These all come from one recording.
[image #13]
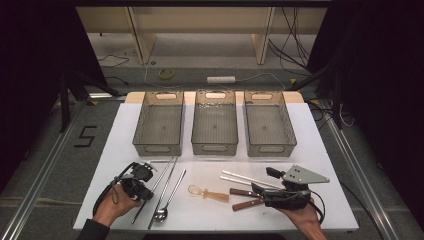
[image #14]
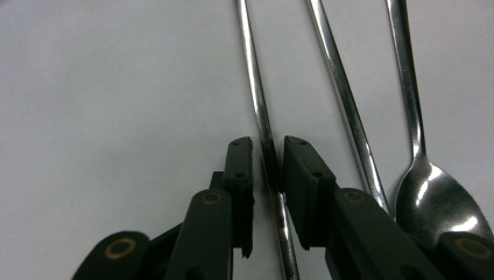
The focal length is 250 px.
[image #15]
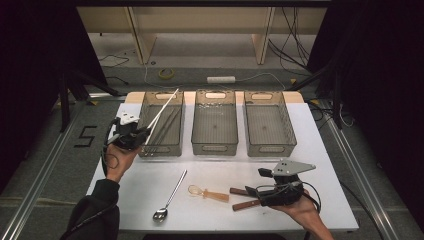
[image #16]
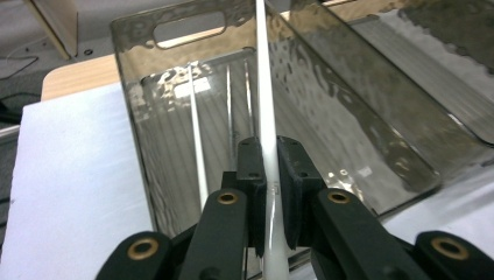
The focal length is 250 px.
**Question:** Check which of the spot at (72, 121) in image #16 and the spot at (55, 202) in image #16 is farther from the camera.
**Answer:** the spot at (72, 121) in image #16

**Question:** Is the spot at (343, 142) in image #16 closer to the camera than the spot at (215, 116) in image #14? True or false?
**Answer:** false

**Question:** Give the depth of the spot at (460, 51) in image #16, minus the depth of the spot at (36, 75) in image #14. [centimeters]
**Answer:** 17.8 centimetres

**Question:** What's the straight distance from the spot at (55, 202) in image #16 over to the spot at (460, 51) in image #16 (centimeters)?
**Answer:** 44.0 centimetres

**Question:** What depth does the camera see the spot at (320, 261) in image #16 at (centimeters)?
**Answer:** 7.1 centimetres

